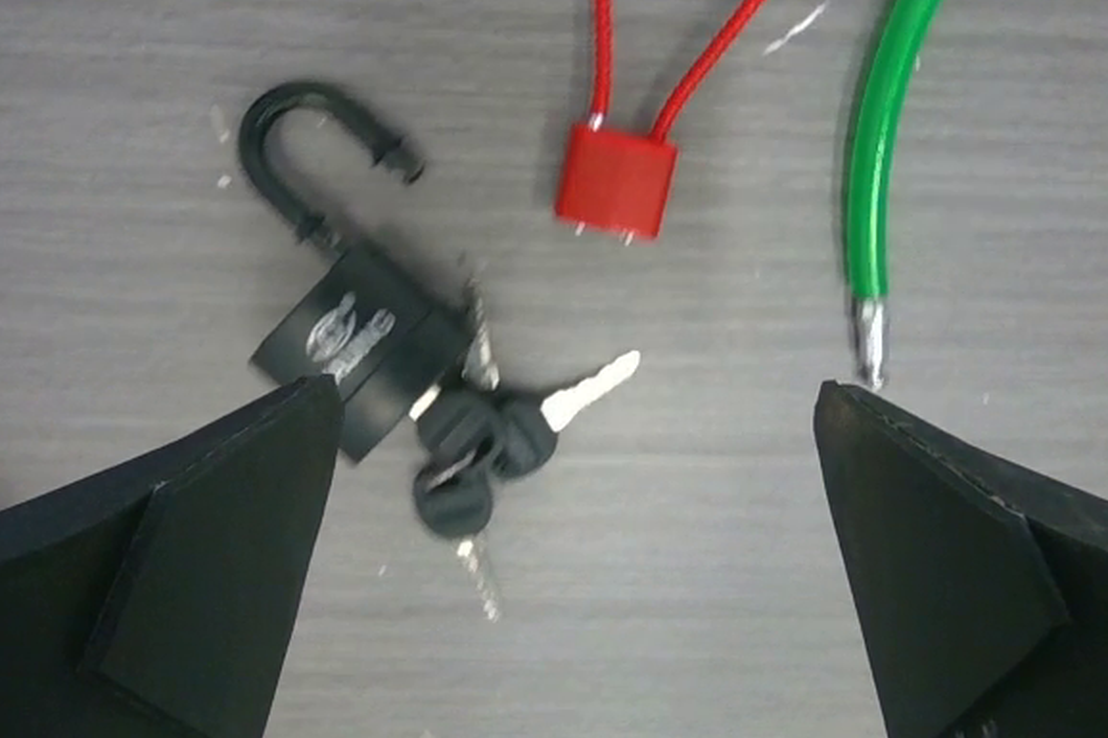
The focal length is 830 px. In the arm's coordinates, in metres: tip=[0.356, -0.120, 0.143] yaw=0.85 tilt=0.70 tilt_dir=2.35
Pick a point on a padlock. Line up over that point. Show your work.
Padlock: pixel (372, 332)
Where the gripper would land: (557, 281)
Gap right in the picture ≈ -0.057 m
Gap up in the picture ≈ -0.011 m
Picture right, in the arm's axes = (cos(yaw), sin(yaw)) = (cos(0.85), sin(0.85)) = (0.660, 0.751)
Picture up, in the arm's axes = (-sin(yaw), cos(yaw)) = (-0.751, 0.660)
Move = gap right * picture right + gap up * picture up = -0.057 * (0.660, 0.751) + (-0.011) * (-0.751, 0.660) = (-0.029, -0.050) m
New position = tip + move = (0.356, -0.120) + (-0.029, -0.050) = (0.327, -0.170) m
Distance to move = sqrt((-0.029)^2 + (-0.050)^2) = 0.058 m
Lined up before the move (within 0.02 m)? 0.058 >= 0.02, so no
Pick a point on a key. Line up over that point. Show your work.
Key: pixel (537, 418)
Where the gripper would land: (557, 281)
Gap right in the picture ≈ -0.007 m
Gap up in the picture ≈ -0.045 m
Picture right, in the arm's axes = (cos(yaw), sin(yaw)) = (cos(0.85), sin(0.85)) = (0.660, 0.751)
Picture up, in the arm's axes = (-sin(yaw), cos(yaw)) = (-0.751, 0.660)
Move = gap right * picture right + gap up * picture up = -0.007 * (0.660, 0.751) + (-0.045) * (-0.751, 0.660) = (0.029, -0.035) m
New position = tip + move = (0.356, -0.120) + (0.029, -0.035) = (0.385, -0.155) m
Distance to move = sqrt(0.029^2 + (-0.035)^2) = 0.045 m
Lined up before the move (within 0.02 m)? 0.045 >= 0.02, so no
